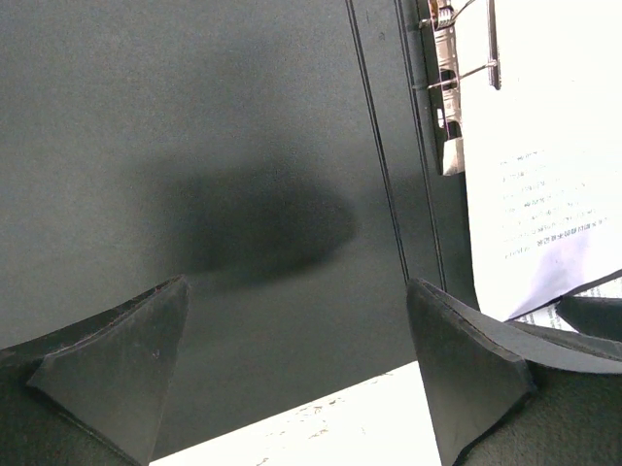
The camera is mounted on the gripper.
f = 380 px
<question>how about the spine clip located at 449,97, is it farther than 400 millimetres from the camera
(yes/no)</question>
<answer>No.</answer>
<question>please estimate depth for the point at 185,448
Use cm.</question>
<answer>About 21.3 centimetres.</answer>
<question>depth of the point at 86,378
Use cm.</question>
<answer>About 8.2 centimetres.</answer>
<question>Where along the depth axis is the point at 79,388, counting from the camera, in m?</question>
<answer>About 0.080 metres.</answer>
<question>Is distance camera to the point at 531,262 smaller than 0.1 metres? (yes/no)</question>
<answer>No.</answer>
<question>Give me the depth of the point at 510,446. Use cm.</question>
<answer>About 7.2 centimetres.</answer>
